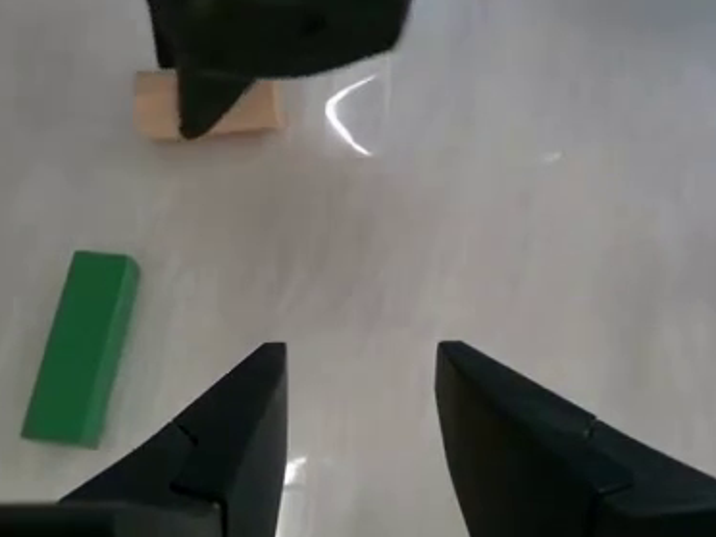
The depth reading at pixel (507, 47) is 29.5 cm.
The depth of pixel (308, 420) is 22.7 cm.
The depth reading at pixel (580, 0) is 30.6 cm.
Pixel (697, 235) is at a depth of 25.6 cm.
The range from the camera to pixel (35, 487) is 21.6 cm.
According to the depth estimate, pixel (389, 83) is 28.8 cm from the camera.
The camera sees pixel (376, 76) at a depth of 28.9 cm.
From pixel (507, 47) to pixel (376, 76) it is 6.3 cm.
